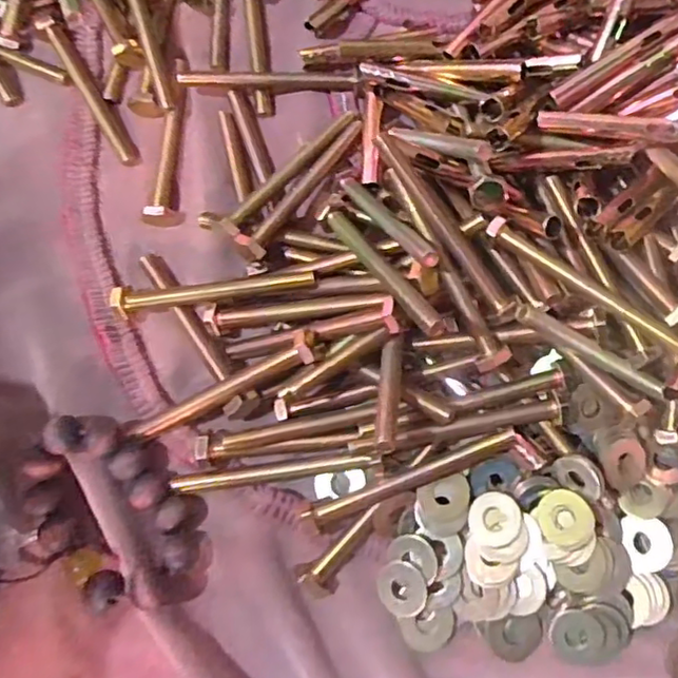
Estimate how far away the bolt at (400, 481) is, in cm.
30.4
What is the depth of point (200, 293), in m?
0.324
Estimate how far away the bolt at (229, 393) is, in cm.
31.1
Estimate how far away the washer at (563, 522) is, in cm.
30.5
